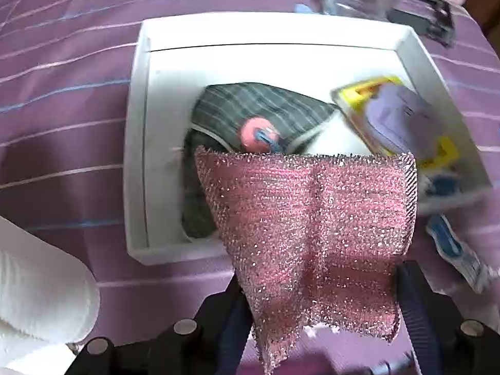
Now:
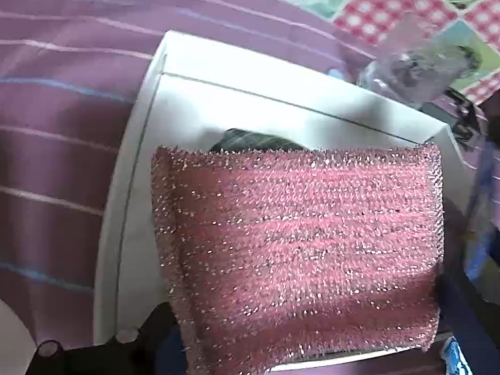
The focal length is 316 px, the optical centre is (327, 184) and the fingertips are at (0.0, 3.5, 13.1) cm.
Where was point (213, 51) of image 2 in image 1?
[187, 22]
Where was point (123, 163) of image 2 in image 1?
[132, 126]
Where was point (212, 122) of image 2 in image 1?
[199, 76]
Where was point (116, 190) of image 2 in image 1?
[130, 146]
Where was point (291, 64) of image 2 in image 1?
[259, 13]
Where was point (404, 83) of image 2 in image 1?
[364, 1]
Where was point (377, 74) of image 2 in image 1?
[338, 0]
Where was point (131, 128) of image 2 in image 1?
[133, 99]
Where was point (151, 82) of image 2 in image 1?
[142, 61]
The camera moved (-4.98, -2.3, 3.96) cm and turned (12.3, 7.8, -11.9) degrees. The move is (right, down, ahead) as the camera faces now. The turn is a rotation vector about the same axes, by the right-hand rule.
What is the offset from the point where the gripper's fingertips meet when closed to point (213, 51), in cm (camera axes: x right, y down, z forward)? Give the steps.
In image 1: (187, 22)
Lens distortion: too large to triangulate
Depth ≈ 19.9 cm
Right of the camera ≈ -8.1 cm
Down from the camera ≈ -9.5 cm
From the fingertips = (right, down, depth) - fingertips = (-8.1, -9.5, 19.9) - (0.0, 3.5, 13.1) = (-8.1, -13.0, 6.8) cm
Between the fingers? no
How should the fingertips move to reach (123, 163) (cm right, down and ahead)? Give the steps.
In image 1: (132, 126)
Lens distortion: too large to triangulate
Depth ≈ 12.5 cm
Right of the camera ≈ -9.5 cm
Down from the camera ≈ -1.0 cm
From the fingertips = (right, down, depth) - fingertips = (-9.5, -1.0, 12.5) - (0.0, 3.5, 13.1) = (-9.5, -4.5, -0.6) cm
Between the fingers? no
